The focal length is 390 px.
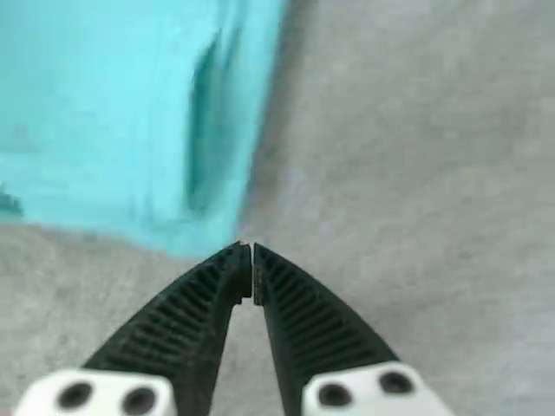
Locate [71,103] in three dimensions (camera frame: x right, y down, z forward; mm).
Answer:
(-80, -39, 158)

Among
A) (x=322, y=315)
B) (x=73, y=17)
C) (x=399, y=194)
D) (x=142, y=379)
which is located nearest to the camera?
(x=142, y=379)

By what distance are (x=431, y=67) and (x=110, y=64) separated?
0.438ft

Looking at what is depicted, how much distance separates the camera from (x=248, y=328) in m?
0.192

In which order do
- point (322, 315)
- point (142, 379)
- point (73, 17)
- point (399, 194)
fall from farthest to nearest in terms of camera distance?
point (399, 194) → point (73, 17) → point (322, 315) → point (142, 379)

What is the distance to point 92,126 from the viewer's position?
16.1 centimetres

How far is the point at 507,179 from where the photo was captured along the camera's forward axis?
0.621 ft

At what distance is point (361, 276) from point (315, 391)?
12.5cm

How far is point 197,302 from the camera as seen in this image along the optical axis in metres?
0.101

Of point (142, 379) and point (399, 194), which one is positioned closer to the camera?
point (142, 379)

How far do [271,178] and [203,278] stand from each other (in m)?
0.074

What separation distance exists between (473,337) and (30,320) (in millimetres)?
218

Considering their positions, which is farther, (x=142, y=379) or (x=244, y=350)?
(x=244, y=350)

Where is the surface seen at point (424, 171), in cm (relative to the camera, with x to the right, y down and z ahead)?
(7.0, -1.4, 18.3)

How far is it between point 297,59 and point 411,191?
8.0 centimetres

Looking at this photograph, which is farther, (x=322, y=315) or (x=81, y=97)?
(x=81, y=97)

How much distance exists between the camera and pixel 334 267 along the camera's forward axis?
0.190 metres

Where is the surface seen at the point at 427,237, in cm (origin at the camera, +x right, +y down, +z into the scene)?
(7.5, 1.7, 19.2)

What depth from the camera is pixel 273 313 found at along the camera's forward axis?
100mm

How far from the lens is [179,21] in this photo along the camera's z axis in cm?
15.5

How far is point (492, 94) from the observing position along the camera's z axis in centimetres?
17.8

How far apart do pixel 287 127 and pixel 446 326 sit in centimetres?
13.3

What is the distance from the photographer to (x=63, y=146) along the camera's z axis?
162 millimetres
